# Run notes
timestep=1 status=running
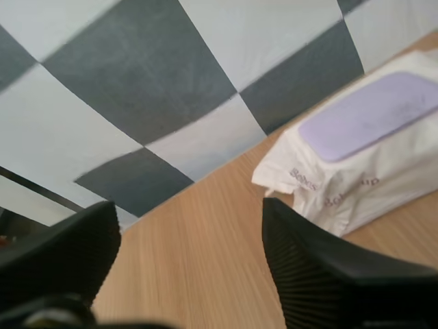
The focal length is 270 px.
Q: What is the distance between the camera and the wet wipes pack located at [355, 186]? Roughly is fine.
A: About 0.23 m from the camera.
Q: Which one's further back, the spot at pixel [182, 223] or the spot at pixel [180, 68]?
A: The more distant is the spot at pixel [182, 223].
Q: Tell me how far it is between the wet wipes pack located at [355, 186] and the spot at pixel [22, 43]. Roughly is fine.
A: Approximately 0.35 m.
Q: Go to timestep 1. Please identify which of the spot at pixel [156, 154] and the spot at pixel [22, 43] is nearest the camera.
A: The spot at pixel [22, 43] is nearer.
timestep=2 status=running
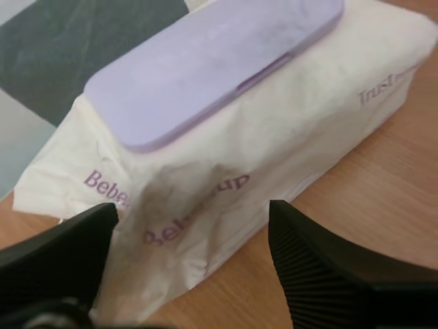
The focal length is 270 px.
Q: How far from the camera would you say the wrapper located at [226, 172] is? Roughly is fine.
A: Depth: 0.10 m.
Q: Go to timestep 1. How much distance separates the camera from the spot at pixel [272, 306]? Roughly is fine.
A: Its depth is about 0.26 m.
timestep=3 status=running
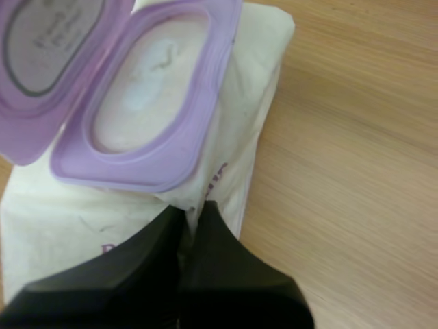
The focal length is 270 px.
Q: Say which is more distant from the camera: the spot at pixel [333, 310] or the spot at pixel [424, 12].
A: The more distant is the spot at pixel [424, 12].
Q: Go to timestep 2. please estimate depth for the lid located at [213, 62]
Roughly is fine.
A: Close to 0.11 m.
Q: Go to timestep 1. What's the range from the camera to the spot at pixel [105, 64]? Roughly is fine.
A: It's 0.29 m away.
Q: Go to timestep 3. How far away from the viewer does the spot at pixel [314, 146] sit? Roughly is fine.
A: It's 0.18 m away.
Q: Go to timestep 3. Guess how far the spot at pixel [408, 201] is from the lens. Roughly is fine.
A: Depth: 0.16 m.
